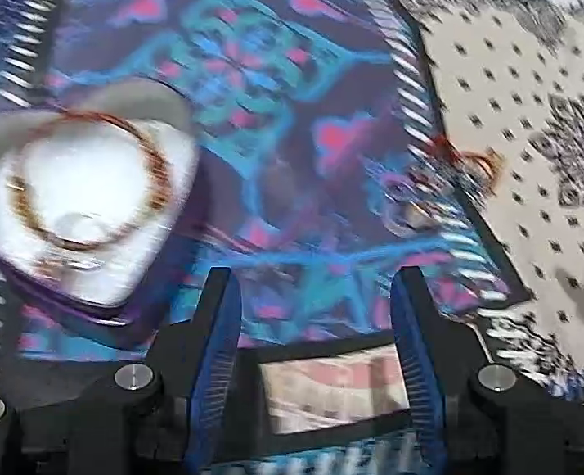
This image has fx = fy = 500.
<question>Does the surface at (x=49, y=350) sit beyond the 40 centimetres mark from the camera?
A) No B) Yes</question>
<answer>A</answer>
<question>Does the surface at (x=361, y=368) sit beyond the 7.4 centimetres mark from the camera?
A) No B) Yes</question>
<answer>B</answer>
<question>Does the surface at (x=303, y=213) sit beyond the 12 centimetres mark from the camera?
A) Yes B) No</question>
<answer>A</answer>
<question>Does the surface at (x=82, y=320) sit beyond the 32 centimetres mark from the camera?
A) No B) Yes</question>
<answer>A</answer>
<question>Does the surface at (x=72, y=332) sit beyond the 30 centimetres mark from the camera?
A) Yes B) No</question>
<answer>B</answer>
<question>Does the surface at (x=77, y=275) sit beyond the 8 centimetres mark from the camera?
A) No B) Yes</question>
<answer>B</answer>
